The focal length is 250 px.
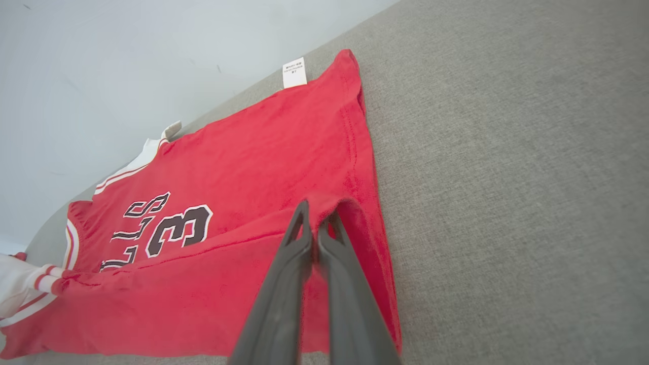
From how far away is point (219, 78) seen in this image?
492 millimetres

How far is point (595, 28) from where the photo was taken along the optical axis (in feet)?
0.533

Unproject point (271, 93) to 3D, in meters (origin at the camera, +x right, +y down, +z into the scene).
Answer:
(-0.065, -0.130, 0.300)

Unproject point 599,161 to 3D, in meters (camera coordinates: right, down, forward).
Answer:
(0.139, -0.019, 0.120)

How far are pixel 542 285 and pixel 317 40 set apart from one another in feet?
1.607

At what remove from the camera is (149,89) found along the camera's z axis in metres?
0.495

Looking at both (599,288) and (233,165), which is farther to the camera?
(233,165)

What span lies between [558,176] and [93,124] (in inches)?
30.74

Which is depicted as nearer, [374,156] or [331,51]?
[374,156]

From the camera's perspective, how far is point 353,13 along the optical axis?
42.5cm

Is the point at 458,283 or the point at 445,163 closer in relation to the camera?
the point at 458,283

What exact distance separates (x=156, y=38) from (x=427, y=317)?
1.891 feet

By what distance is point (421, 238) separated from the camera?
0.139 m

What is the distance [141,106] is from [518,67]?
64.1 centimetres

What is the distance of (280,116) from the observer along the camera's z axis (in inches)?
10.08

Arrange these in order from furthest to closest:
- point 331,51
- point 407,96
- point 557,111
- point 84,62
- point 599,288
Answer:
1. point 84,62
2. point 331,51
3. point 407,96
4. point 557,111
5. point 599,288

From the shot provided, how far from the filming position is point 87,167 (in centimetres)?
62.8

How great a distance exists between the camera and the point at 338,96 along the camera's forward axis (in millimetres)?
228

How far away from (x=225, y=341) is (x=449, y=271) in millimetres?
141

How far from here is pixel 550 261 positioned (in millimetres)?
111

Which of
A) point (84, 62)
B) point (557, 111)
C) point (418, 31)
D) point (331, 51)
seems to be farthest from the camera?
point (84, 62)

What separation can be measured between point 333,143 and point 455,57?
4.79 inches

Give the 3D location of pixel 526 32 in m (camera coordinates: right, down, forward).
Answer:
(0.155, -0.130, 0.185)
